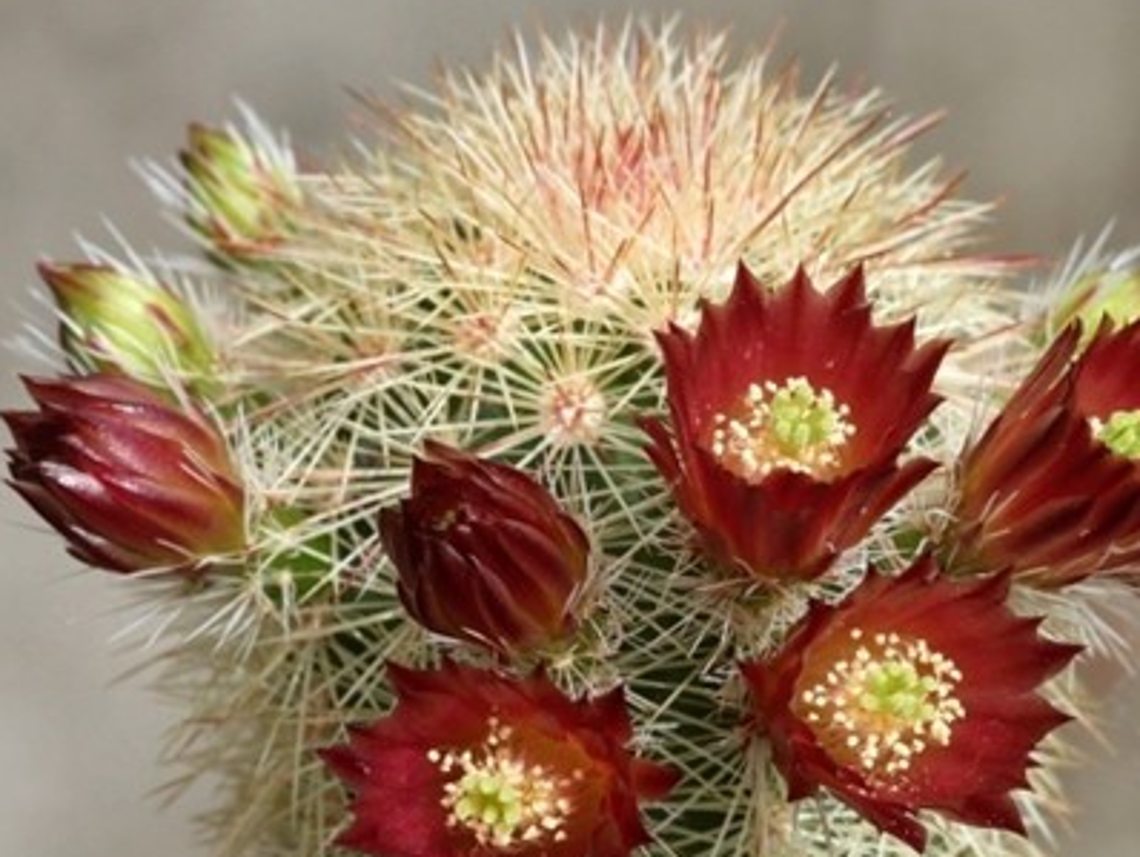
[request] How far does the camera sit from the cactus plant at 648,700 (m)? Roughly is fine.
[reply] The depth is 0.25 meters.
